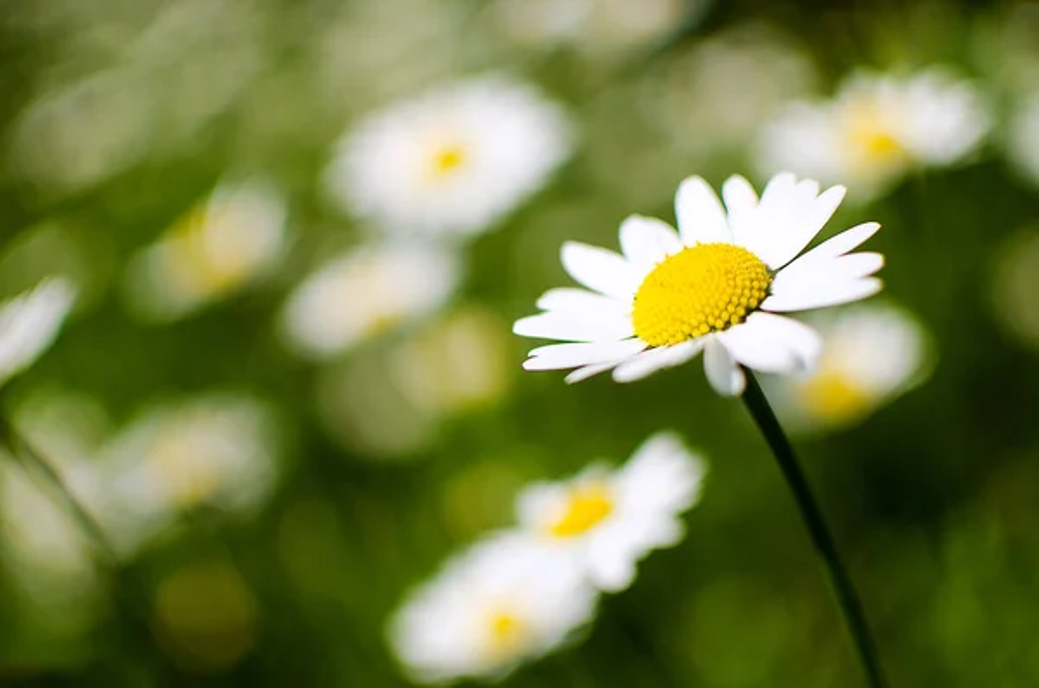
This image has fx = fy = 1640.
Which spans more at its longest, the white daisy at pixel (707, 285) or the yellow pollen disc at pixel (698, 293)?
The bigger one is the white daisy.
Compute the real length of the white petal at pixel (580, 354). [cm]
Roughly 1.2 cm.
